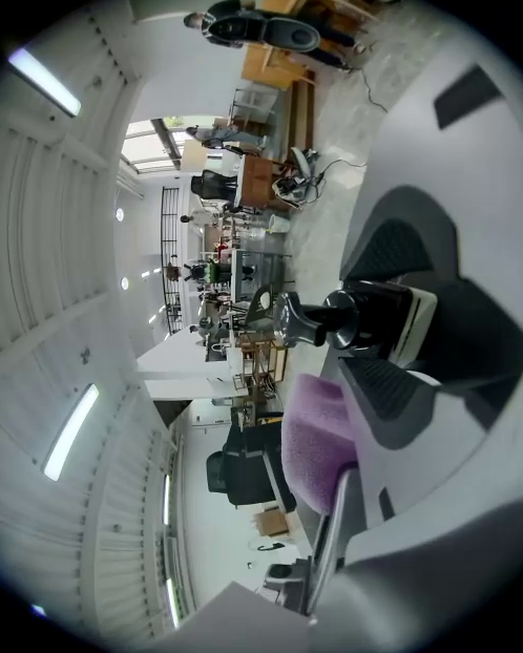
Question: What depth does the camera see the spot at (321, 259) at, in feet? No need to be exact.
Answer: About 5 ft

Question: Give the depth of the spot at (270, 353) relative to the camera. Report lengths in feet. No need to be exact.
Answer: About 9 ft

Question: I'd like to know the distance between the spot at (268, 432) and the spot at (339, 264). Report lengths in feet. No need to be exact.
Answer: About 4 ft

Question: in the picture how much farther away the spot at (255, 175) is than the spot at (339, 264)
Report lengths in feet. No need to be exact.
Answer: About 1 ft

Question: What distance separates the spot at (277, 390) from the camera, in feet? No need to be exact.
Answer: About 9 ft

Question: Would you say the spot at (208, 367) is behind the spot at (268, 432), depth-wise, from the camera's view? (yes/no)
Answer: Yes

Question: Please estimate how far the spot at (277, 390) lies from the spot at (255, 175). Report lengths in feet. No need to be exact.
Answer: About 11 ft

